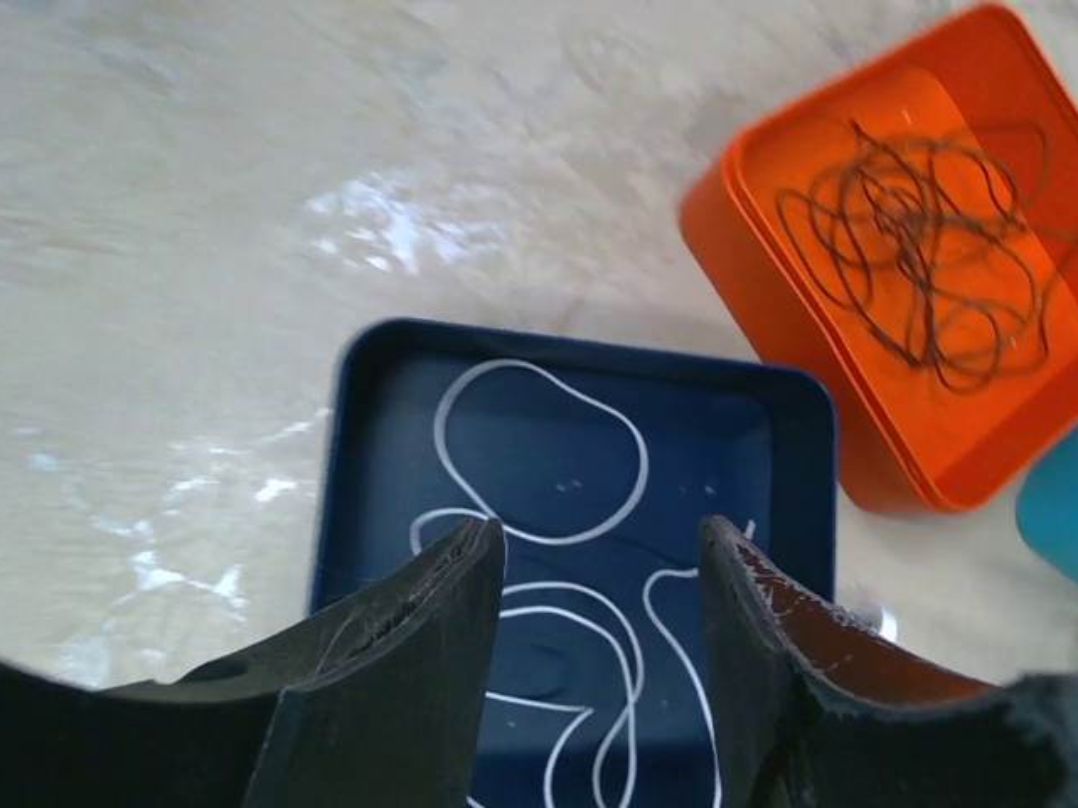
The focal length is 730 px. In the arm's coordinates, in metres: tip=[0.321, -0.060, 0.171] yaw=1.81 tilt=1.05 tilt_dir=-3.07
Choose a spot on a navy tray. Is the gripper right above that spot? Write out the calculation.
Navy tray: at (731, 419)
Spot straight below the gripper: (504, 542)
Error right in the picture ≈ 0.099 m
Error up in the picture ≈ 0.055 m
Picture right, in the arm's axes = (cos(yaw), sin(yaw)) = (cos(1.81), sin(1.81)) = (-0.237, 0.972)
Picture up, in the arm's axes = (-sin(yaw), cos(yaw)) = (-0.972, -0.237)
Move = error right × picture right + error up × picture up = 0.099 × (-0.237, 0.972) + 0.055 × (-0.972, -0.237) = (-0.077, 0.083) m
Goal = tip + move = (0.321, -0.060) + (-0.077, 0.083) = (0.244, 0.023) m
Length of the move = √((-0.077)² + 0.083²) = 0.113 m
Lined up (within 0.02 m)? 0.113 ≥ 0.02, so no
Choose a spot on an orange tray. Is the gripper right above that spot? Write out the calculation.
Orange tray: at (939, 445)
Spot straight below the gripper: (504, 542)
Error right in the picture ≈ 0.212 m
Error up in the picture ≈ 0.049 m
Picture right, in the arm's axes = (cos(yaw), sin(yaw)) = (cos(1.81), sin(1.81)) = (-0.237, 0.972)
Picture up, in the arm's axes = (-sin(yaw), cos(yaw)) = (-0.972, -0.237)
Move = error right × picture right + error up × picture up = 0.212 × (-0.237, 0.972) + 0.049 × (-0.972, -0.237) = (-0.098, 0.194) m
Goal = tip + move = (0.321, -0.060) + (-0.098, 0.194) = (0.223, 0.134) m
Length of the move = √((-0.098)² + 0.194²) = 0.217 m
Lined up (within 0.02 m)? 0.217 ≥ 0.02, so no
